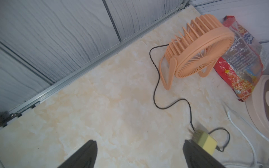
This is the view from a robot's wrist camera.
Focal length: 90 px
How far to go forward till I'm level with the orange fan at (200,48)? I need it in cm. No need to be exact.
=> 11 cm
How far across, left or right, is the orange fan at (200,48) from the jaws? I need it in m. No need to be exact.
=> 0.11 m right
